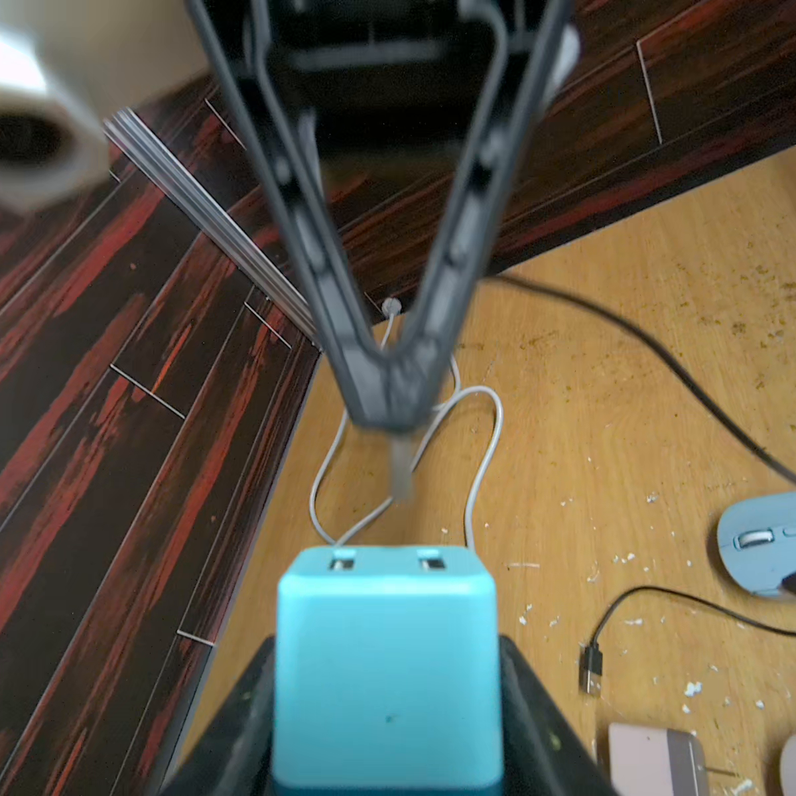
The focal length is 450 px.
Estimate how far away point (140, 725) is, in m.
0.484
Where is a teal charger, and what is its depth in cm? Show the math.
Pixel: (387, 648)
Endpoints: (275, 671), (499, 671)
Span in pixels = 499 - 275 = 224 px
True span ≈ 3.4 cm
Distance = focal length · true span / span in pixels = 450 · 3.4 / 224 = 6.8 cm
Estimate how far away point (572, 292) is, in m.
0.506
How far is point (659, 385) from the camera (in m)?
0.388
